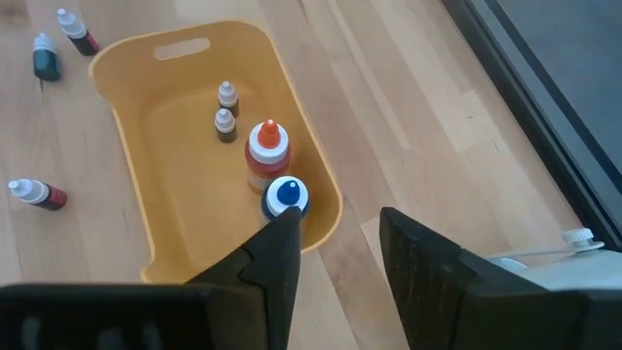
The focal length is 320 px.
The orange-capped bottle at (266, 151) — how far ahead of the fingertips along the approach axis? 0.115 metres.
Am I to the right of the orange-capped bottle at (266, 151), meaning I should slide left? Yes.
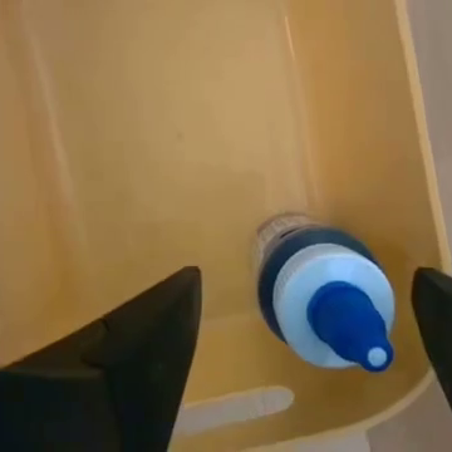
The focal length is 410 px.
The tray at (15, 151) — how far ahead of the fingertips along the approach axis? 0.056 metres.
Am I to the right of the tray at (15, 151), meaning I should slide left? Yes.
